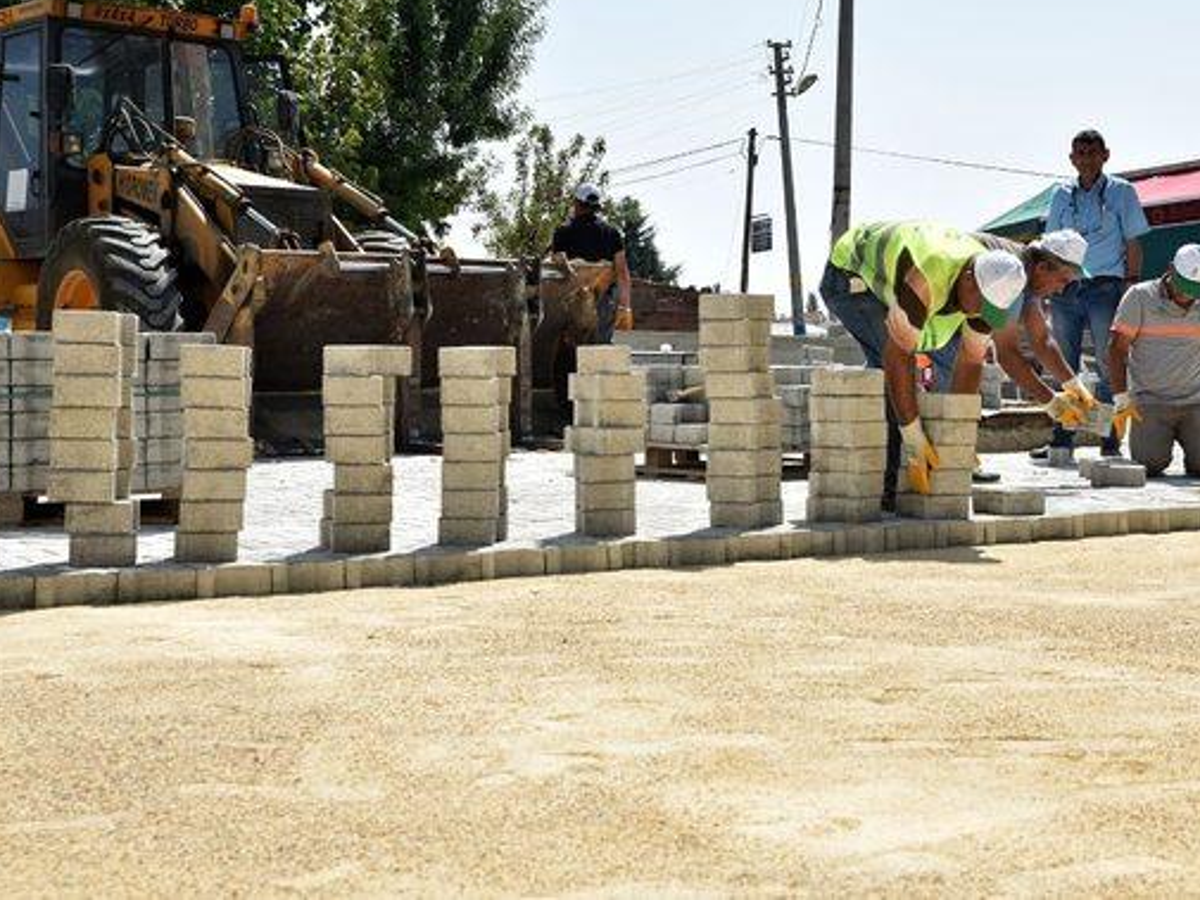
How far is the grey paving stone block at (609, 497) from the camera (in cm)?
807.8
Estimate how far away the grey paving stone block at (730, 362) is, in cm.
854.7
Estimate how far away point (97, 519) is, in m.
6.867
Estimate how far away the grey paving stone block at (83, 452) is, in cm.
690.6
